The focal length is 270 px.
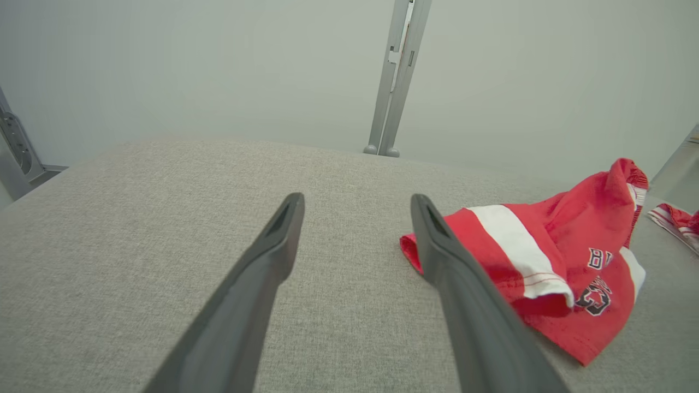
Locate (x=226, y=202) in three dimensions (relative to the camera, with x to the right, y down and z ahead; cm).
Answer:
(-13.4, 1.6, 29.1)

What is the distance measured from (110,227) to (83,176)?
130 millimetres

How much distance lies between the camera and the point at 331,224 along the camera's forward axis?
28.3 cm

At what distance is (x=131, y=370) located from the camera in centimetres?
15.8

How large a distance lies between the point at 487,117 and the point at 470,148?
0.329 ft

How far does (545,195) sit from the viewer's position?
413 mm

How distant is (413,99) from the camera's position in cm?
71.7

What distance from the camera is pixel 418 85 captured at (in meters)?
0.697

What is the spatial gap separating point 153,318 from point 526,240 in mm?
291

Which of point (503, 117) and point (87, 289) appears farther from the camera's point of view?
point (503, 117)

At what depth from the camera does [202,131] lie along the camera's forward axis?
74.1cm

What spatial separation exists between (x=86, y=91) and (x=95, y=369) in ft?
2.695

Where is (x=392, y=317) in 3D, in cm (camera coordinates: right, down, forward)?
(3.5, 10.2, 20.8)

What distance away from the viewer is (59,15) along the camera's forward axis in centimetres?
56.8

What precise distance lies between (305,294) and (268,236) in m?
0.149

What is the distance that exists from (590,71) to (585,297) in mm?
782

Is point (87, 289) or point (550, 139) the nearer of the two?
point (87, 289)

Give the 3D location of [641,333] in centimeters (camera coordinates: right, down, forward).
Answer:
(26.5, 13.2, 22.3)

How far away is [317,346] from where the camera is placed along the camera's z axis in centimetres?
18.5

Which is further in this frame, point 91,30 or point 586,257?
point 91,30

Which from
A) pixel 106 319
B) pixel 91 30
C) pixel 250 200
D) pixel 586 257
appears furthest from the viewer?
pixel 91 30

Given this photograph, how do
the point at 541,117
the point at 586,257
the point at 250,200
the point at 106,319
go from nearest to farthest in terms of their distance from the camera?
the point at 106,319
the point at 586,257
the point at 250,200
the point at 541,117

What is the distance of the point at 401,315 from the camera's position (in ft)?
0.688
